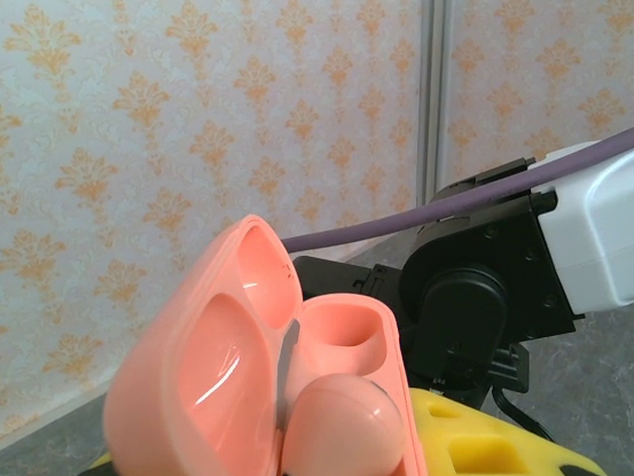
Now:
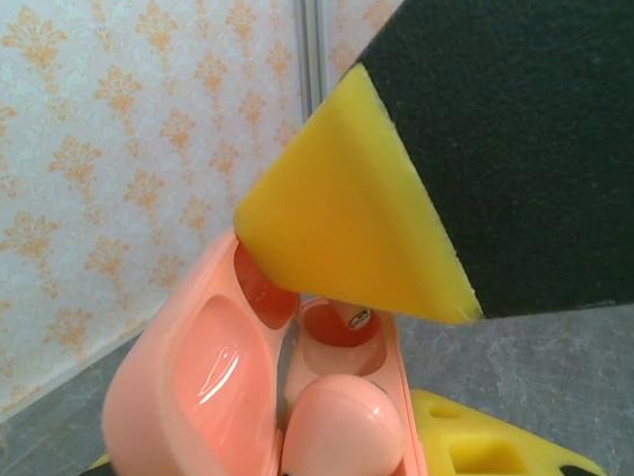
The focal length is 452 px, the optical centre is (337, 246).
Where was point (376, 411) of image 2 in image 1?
moved
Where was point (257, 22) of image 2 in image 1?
[385, 19]
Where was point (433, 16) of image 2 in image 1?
moved
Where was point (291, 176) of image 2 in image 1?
moved
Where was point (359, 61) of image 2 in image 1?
moved
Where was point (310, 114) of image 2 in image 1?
[426, 113]
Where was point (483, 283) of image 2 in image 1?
moved
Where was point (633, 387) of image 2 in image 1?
out of view
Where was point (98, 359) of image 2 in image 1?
hidden
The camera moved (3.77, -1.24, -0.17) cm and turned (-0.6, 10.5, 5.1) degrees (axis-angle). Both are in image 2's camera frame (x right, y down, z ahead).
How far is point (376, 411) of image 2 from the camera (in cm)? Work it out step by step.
Match in image 1: it moved, so can't triangulate
Depth ≈ 5.3 cm
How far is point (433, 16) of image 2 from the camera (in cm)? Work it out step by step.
Match in image 1: it moved, so can't triangulate
Depth ≈ 4.6 cm
